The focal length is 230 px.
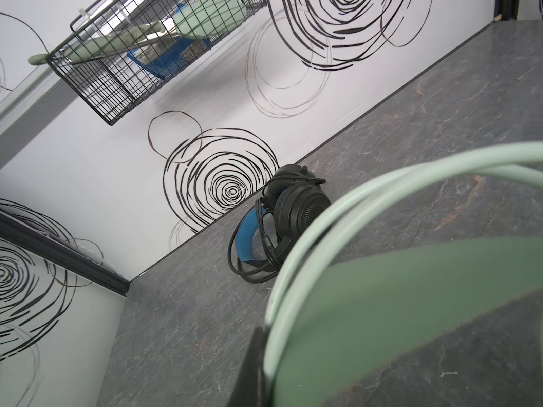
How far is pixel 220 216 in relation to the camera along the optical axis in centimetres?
66.5

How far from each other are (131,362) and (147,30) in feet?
1.790

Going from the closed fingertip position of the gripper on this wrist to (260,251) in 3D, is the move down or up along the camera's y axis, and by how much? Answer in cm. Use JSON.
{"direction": "down", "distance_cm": 4.0}

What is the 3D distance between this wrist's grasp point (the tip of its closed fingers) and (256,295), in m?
0.322

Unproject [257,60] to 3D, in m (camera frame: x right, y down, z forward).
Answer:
(-0.030, -0.286, 0.494)

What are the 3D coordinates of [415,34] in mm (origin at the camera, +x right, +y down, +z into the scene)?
(332, -364, 530)

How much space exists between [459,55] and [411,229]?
44.6 centimetres

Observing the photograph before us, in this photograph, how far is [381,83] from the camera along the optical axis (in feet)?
1.867

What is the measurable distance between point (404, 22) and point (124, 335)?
0.923m

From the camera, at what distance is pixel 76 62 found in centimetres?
28.1

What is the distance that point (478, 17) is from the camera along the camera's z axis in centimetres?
53.8

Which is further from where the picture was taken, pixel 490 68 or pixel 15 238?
pixel 15 238

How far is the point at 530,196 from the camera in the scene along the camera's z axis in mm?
277

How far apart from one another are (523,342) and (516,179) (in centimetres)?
24.1

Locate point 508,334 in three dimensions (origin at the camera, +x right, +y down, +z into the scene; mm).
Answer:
(228, 118, 217)

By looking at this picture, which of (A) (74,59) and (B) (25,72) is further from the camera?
(B) (25,72)

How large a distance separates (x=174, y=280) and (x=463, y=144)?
633 millimetres

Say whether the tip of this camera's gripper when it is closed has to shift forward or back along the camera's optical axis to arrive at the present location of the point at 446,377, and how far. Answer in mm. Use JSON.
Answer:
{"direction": "forward", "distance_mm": 126}

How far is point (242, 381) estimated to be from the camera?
68 millimetres

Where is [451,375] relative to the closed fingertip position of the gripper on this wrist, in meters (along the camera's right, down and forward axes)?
(0.177, 0.105, 0.126)

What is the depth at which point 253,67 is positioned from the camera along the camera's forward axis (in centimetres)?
49.9

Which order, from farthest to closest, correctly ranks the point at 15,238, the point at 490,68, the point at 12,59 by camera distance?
the point at 15,238
the point at 490,68
the point at 12,59

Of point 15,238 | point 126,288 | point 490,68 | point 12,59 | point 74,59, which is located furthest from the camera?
point 126,288

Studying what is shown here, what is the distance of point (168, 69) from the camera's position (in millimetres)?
366

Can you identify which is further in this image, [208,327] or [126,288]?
[126,288]

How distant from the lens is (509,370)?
0.664ft

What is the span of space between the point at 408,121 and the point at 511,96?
0.147 m
